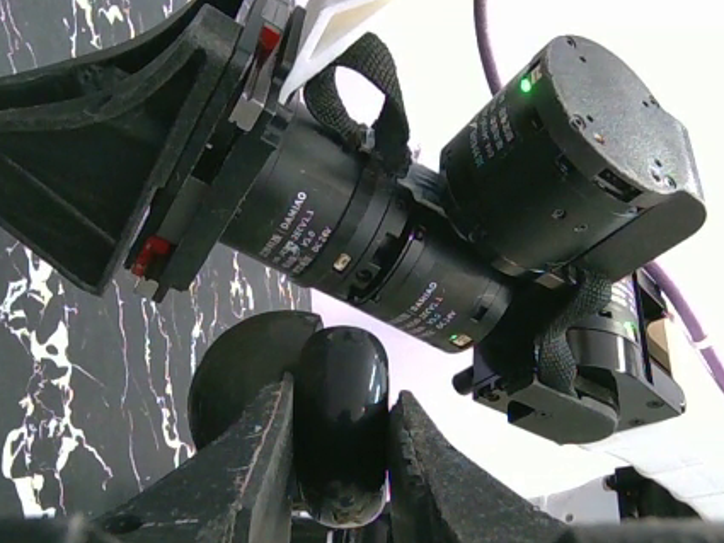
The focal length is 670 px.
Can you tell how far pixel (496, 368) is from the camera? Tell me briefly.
About 0.26 m.
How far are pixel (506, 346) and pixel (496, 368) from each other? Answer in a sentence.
My estimate is 0.01 m.
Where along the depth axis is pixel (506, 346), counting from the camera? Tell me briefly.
About 0.26 m from the camera.
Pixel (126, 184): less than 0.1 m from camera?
no
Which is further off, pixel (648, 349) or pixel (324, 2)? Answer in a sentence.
Pixel (648, 349) sits farther back.
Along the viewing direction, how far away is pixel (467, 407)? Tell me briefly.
0.85 m.
